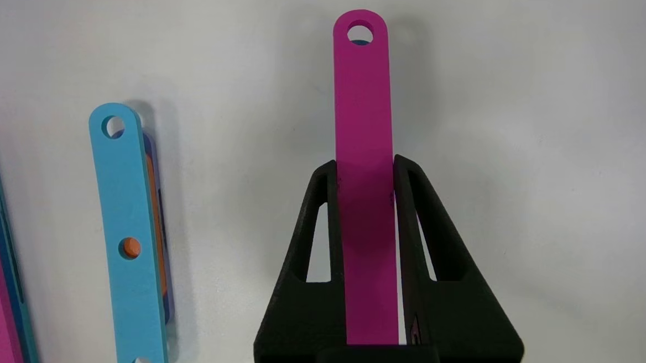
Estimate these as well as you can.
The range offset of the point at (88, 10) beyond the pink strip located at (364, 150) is 38 millimeters.
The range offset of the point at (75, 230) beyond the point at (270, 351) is 93 millimeters.
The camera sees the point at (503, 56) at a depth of 150 millimeters.
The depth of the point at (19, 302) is 161 millimeters.
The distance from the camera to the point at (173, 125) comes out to 160 millimeters.
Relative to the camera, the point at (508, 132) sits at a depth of 150 millimeters.
